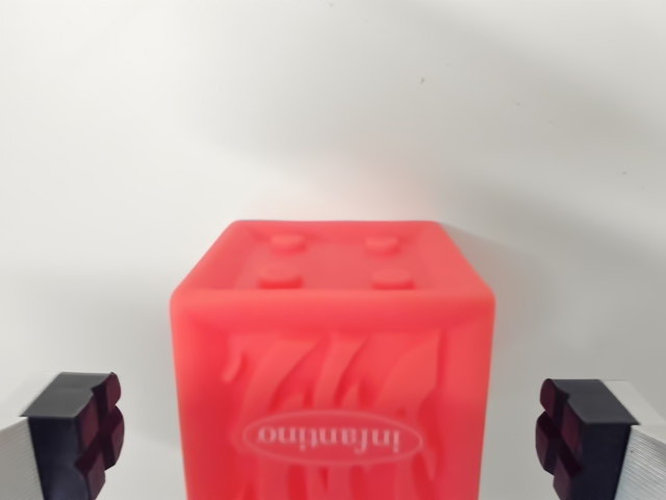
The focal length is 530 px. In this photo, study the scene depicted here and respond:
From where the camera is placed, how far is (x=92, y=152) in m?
0.129

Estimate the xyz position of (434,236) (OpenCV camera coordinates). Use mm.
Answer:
(22, -3, 123)

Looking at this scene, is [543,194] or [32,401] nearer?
[32,401]

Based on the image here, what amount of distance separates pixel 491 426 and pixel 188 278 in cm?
10.1

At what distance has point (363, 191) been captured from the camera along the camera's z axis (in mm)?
132

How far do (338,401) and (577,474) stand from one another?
0.139 ft

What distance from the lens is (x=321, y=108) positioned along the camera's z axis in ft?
0.415

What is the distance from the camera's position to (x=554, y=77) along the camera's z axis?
0.408 ft

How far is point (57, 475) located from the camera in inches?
3.49

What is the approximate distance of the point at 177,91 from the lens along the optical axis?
0.411 ft

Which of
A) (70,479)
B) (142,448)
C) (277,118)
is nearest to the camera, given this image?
(70,479)

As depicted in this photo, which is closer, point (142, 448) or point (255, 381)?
point (255, 381)

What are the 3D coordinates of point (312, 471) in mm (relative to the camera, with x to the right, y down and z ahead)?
(-5, 39, 95)

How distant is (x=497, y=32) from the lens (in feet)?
0.399

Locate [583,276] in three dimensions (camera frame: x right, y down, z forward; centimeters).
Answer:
(6.3, 0.7, 13.9)

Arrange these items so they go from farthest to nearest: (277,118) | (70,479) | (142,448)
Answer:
(142,448), (277,118), (70,479)

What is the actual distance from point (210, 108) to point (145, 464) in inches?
4.06

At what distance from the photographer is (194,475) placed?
94 millimetres

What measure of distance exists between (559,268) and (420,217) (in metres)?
0.039

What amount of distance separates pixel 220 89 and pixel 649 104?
102 millimetres

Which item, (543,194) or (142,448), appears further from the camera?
(142,448)

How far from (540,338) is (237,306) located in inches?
3.64

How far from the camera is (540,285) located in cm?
13.9
